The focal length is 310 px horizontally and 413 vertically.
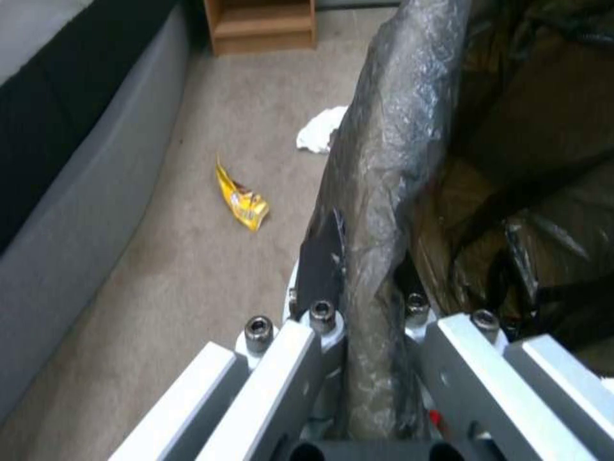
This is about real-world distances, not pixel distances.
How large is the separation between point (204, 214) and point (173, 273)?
133mm

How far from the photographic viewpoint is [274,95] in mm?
1006

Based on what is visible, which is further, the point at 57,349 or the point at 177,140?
the point at 177,140

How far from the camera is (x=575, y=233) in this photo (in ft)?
0.71

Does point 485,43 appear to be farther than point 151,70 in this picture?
No

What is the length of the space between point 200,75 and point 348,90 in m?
0.52

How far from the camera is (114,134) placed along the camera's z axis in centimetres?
61.9

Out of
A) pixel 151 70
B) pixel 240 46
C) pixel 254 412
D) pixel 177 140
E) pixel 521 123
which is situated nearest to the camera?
pixel 254 412

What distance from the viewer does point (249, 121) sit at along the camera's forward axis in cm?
93.6

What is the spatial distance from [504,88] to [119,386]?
0.61m

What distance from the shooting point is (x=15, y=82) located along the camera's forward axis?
0.44m

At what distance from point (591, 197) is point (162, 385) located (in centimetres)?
57.6

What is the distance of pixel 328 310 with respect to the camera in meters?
0.10

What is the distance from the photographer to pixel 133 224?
2.329 feet

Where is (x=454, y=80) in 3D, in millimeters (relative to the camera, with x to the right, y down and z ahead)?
(56, -44, 119)

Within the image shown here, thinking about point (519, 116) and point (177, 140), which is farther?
point (177, 140)

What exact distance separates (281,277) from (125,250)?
0.36 meters

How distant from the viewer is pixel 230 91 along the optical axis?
1034 millimetres

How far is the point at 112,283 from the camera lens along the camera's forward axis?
645 mm

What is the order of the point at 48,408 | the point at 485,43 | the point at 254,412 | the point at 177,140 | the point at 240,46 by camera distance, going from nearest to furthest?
the point at 254,412 → the point at 485,43 → the point at 48,408 → the point at 177,140 → the point at 240,46

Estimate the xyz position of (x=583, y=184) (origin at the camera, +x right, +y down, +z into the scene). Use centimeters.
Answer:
(17.9, -2.6, 20.4)

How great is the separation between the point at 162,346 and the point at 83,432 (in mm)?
143

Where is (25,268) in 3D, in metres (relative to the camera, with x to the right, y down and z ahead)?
(-0.420, 0.034, 0.468)
